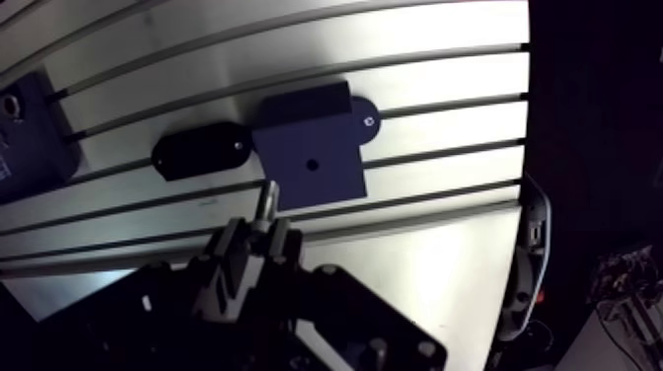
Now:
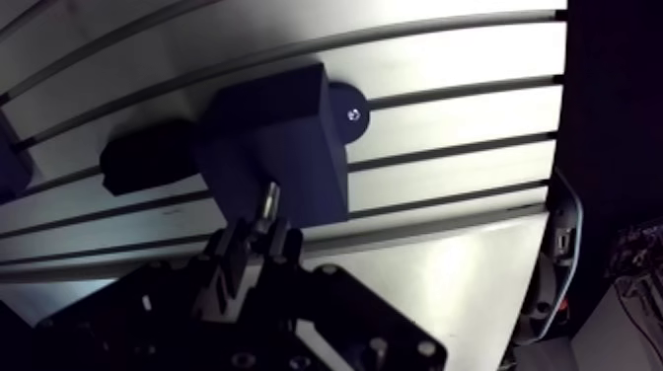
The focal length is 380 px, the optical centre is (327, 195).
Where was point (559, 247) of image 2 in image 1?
[533, 238]
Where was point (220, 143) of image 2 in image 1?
[278, 131]
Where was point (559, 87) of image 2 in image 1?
[525, 102]
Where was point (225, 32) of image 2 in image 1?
[275, 53]
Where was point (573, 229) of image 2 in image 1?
[543, 221]
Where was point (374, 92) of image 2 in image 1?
[384, 105]
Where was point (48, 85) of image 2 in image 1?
[113, 84]
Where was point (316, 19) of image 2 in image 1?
[344, 48]
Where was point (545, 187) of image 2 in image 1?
[517, 186]
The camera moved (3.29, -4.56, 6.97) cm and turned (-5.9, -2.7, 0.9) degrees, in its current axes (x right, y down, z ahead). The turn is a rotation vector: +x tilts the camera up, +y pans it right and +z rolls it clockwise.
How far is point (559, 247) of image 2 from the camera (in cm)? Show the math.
In image 1: (533, 238)
Lens distortion: too large to triangulate
Estimated depth ~ 32.5 cm
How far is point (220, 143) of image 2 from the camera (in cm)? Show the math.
In image 1: (278, 131)
Lens distortion: small
Without the rotation = (278, 131) rotated by (5.9, 2.7, -0.9) degrees = (294, 91)
Disparity in x = 294 - 220 = 74 px
Pixels from centre = 294 - 327 = -33 px
Depth = (focal length * move right - pixels from centre * move ahead) / disparity = (380 * 3.29 - (-33) * 6.97) / 74 = (1250.2 - (-230.01)) / 74 = 1480.21 / 74 = 20.0 cm
